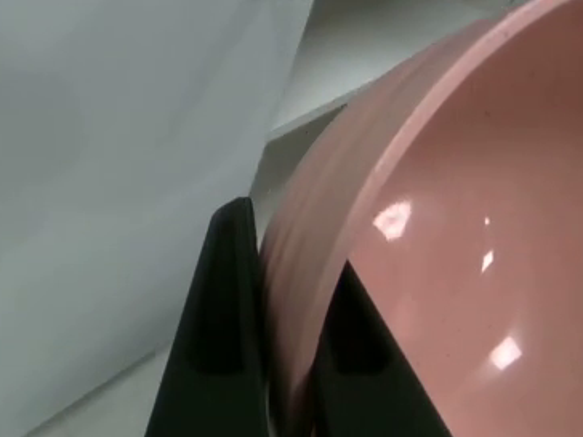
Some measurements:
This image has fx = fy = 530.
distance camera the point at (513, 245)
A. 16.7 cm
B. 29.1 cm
A.
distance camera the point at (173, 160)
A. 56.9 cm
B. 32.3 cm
B.
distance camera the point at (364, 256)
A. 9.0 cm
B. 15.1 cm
B.
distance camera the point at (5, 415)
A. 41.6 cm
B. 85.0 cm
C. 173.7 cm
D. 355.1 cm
A.
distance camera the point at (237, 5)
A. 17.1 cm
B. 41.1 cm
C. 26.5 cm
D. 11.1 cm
C.
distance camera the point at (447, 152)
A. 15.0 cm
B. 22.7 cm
A.
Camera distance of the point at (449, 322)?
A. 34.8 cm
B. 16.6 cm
B.
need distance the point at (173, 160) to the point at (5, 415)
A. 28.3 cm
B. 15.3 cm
A.
